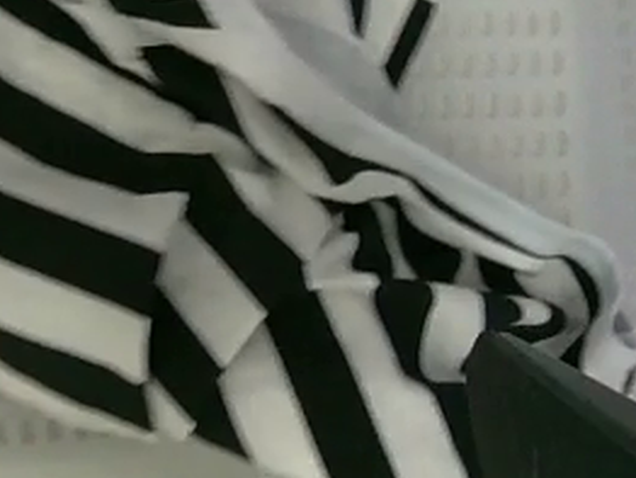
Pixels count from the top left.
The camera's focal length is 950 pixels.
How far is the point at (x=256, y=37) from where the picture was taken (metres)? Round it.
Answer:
It's 0.28 metres away.
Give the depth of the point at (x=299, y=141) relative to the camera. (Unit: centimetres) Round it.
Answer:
29 centimetres.
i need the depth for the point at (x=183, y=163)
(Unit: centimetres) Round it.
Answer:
Around 29 centimetres.
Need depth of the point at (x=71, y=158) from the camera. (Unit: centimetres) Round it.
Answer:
Close to 28 centimetres.
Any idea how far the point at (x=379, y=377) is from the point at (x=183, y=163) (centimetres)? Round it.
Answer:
They're about 9 centimetres apart.
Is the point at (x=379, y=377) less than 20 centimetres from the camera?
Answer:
nope
